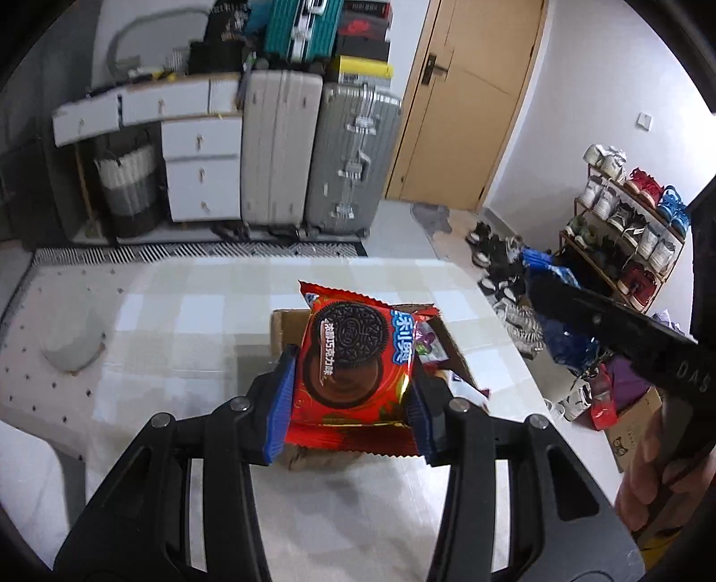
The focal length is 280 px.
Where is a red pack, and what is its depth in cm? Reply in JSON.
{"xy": [354, 368], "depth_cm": 8.7}
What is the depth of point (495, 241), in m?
1.903
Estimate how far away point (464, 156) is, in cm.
210.9
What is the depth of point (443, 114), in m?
1.783
